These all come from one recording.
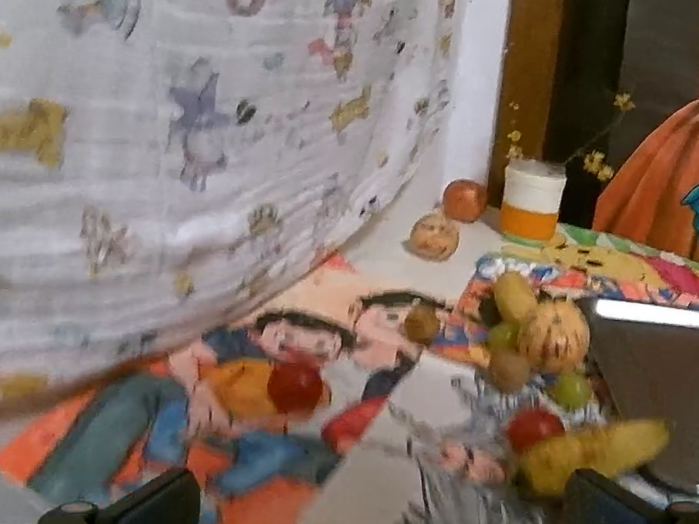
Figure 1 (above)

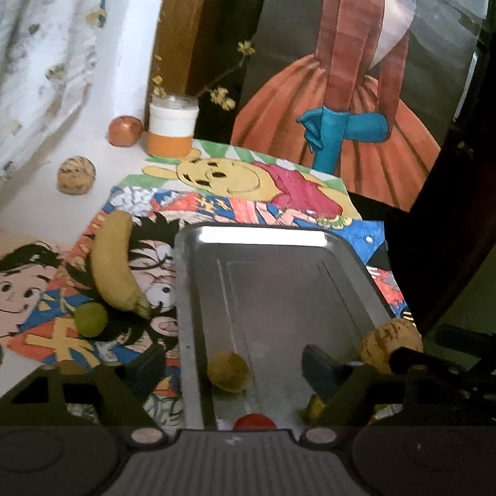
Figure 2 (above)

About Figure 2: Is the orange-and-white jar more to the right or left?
Left

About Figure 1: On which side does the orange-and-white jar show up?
Right

